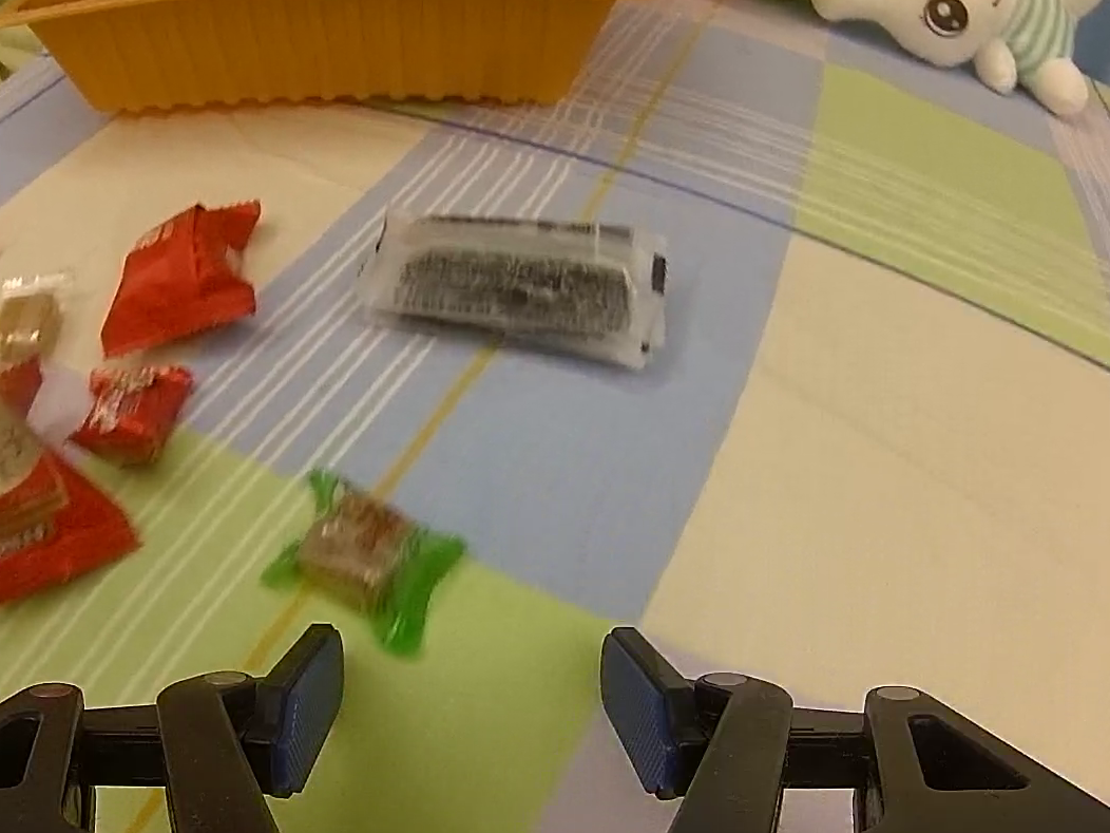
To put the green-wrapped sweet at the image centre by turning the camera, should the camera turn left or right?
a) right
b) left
b
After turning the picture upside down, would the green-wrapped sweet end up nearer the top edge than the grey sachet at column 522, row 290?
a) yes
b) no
a
